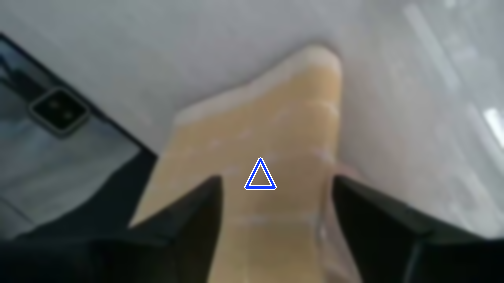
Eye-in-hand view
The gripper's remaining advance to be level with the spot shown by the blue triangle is 0.045 m.
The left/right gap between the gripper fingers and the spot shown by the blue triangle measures 0.009 m left.
